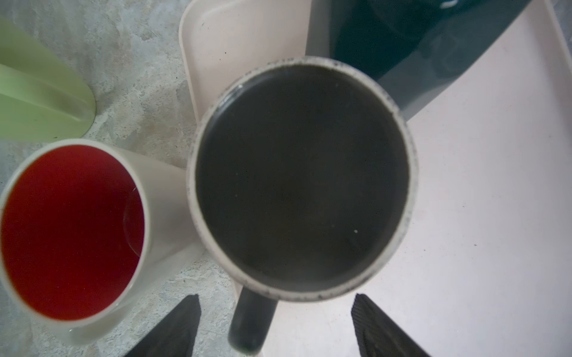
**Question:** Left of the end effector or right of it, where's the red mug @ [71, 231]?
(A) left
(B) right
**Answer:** (A) left

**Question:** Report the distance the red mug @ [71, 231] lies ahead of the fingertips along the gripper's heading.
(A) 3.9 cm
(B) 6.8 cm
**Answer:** (A) 3.9 cm

